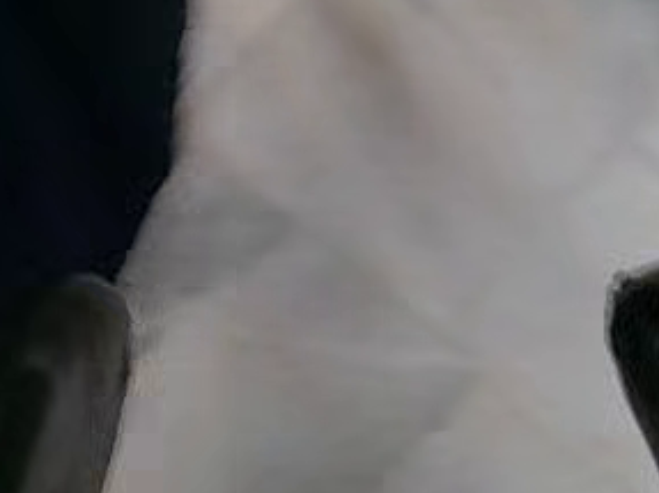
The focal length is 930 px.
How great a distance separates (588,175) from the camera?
0.677 metres

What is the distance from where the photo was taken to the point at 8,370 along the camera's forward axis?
2.78 inches

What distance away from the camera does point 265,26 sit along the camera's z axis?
77.9cm

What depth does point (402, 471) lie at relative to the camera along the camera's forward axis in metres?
0.622

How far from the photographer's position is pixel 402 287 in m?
0.676

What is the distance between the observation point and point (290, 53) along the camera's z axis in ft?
2.525

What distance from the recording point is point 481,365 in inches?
25.05

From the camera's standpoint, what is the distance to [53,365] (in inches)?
2.88

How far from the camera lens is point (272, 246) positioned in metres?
0.717
